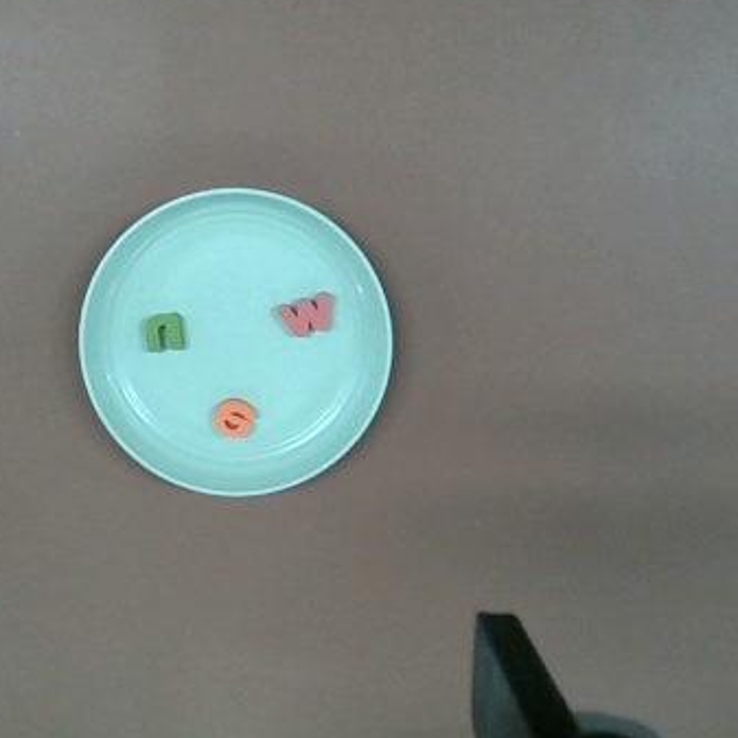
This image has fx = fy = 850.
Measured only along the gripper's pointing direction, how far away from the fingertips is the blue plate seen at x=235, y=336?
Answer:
approximately 39.6 centimeters
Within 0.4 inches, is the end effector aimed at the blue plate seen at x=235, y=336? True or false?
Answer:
false
